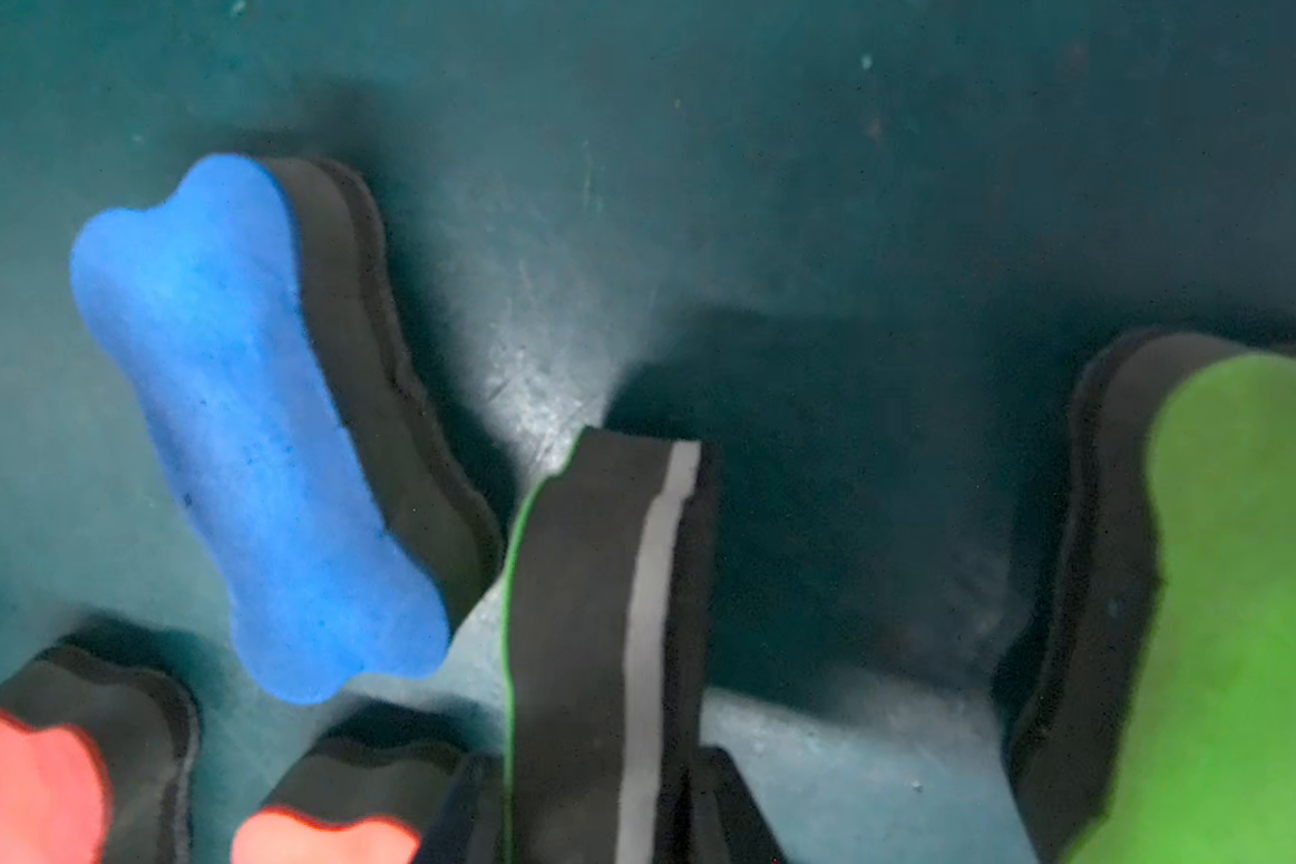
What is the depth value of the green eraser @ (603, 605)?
8.2 centimeters from the camera.
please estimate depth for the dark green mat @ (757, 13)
It's roughly 9.9 centimeters from the lens.
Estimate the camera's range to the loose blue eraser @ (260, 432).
About 10.4 centimeters from the camera.
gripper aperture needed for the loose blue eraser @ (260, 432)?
I'd put it at 3.8 centimeters.
